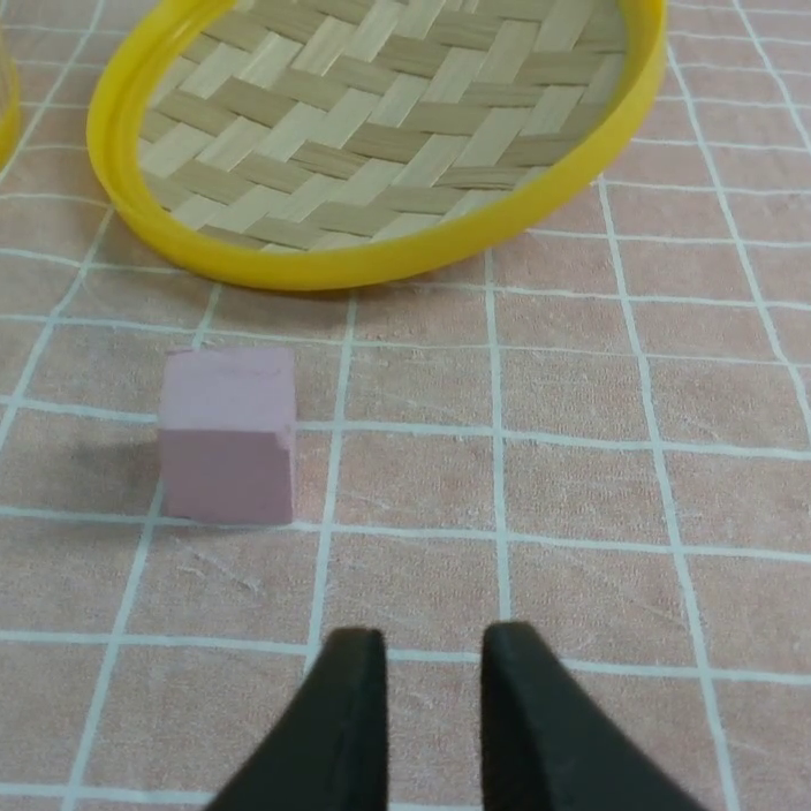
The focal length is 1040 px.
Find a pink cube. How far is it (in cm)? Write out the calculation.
Position in the image: (225, 433)
Endpoints: (228, 349), (228, 523)
Size in pixels = 523 - 349 = 174 px
Physical size ≈ 4.7 cm
Distance = focal length · physical size / size in pixels = 1040 · 4.7 / 174 = 28.1 cm
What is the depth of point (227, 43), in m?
0.46
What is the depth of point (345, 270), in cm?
34.2
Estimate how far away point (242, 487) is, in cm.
27.3
